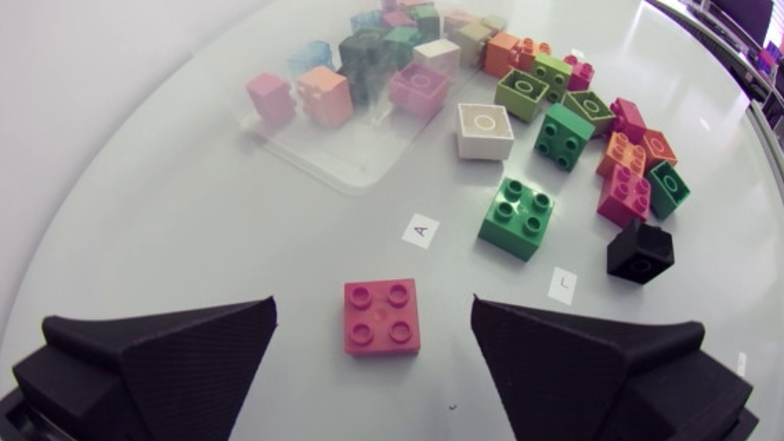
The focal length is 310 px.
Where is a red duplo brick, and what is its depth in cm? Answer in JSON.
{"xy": [382, 317], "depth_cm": 12.8}
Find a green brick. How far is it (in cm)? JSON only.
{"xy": [520, 219], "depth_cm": 14.4}
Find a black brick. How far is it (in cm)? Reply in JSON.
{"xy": [640, 249], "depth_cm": 11.4}
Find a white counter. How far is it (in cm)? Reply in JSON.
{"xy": [192, 237], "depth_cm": 18.3}
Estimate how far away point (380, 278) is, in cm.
15.7
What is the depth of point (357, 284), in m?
0.14
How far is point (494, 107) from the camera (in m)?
0.18
